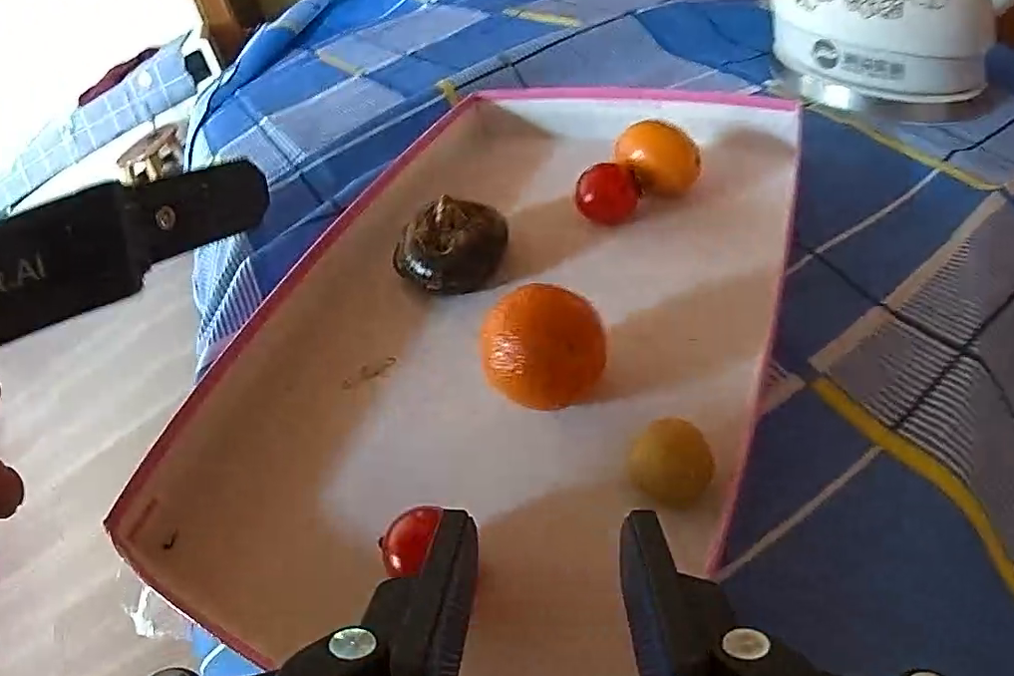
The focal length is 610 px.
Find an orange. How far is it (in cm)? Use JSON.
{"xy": [540, 331], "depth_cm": 18.0}
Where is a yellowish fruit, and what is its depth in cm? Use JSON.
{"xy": [668, 462], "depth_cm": 16.0}
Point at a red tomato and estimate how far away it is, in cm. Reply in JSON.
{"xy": [607, 191], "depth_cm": 25.3}
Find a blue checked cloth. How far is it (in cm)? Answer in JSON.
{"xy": [922, 503], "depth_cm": 15.2}
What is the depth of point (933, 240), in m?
0.221
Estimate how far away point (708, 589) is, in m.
0.092
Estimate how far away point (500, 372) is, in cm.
18.5
